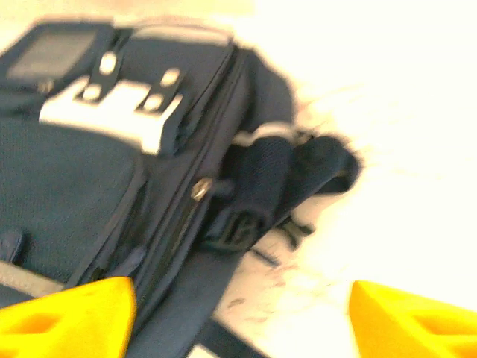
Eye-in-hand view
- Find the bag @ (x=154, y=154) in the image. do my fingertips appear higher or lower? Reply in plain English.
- In the image, the fingertips appear lower than the bag @ (x=154, y=154).
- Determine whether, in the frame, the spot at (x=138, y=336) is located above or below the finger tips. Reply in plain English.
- The spot at (x=138, y=336) appears below the finger tips in the frame.
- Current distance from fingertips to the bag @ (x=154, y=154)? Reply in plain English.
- I'd put it at 151 mm.
